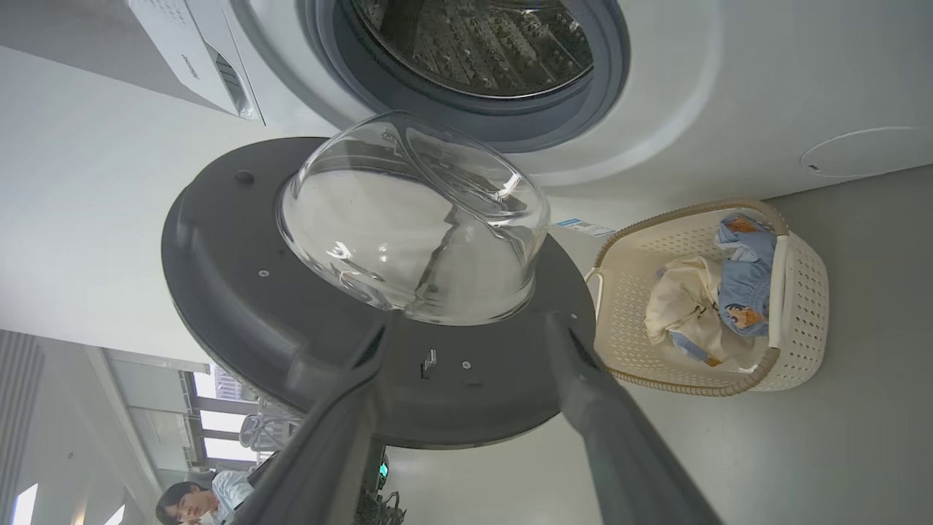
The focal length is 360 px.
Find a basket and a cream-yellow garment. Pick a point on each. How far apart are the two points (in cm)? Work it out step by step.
Basket: pixel (672, 235), depth: about 49.3 cm
Cream-yellow garment: pixel (681, 312), depth: about 44.8 cm
Offset across the image: about 10.1 cm
Depth offset = 49.3 - 44.8 = 4.5 cm
Distance = sqrt(offset across the image^2 + depth offset^2) = sqrt(10.1^2 + 4.5^2) = 11.1 cm
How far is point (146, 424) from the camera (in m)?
3.352
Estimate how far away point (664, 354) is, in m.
0.497
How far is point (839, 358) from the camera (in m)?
0.365
